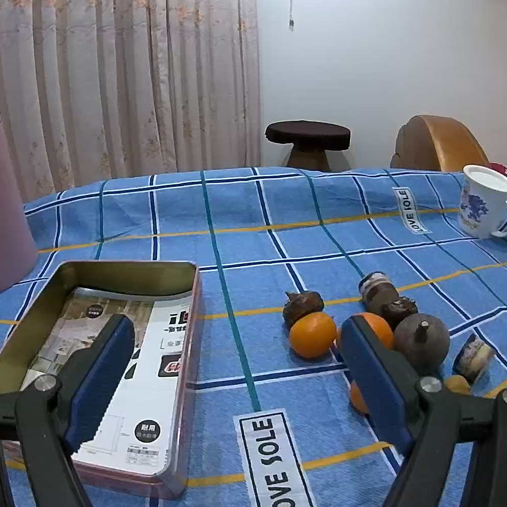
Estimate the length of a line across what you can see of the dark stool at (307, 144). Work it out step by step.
Physical size: about 55.5 cm
Edge pixels: (267, 139), (345, 150)
Size in the image = sqrt((345 - 267)^2 + (150 - 139)^2) = 79 px
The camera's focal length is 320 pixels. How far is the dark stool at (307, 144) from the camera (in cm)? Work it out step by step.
Depth = focal length * physical size / size in the image = 320 * 55.5 / 79 = 224.8 cm
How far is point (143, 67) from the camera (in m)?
1.25
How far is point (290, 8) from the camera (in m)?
2.08
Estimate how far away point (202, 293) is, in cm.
29.1
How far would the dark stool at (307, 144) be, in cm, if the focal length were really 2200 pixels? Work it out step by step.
Depth = focal length * physical size / size in the image = 2200 * 55.5 / 79 = 1545.6 cm
